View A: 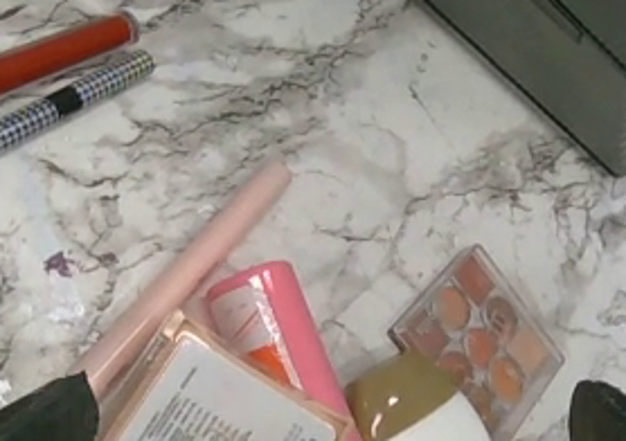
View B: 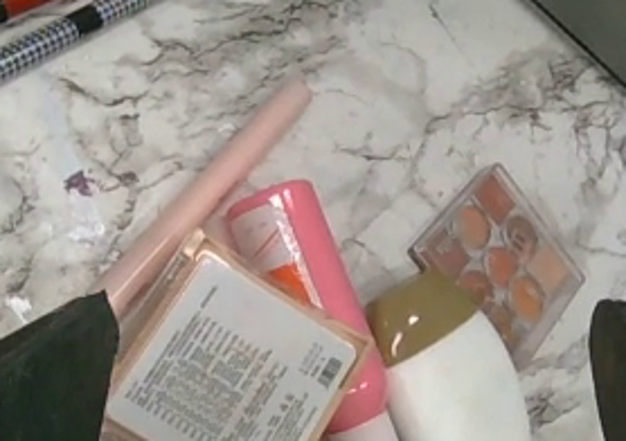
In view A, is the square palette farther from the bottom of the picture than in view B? no
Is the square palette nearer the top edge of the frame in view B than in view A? yes
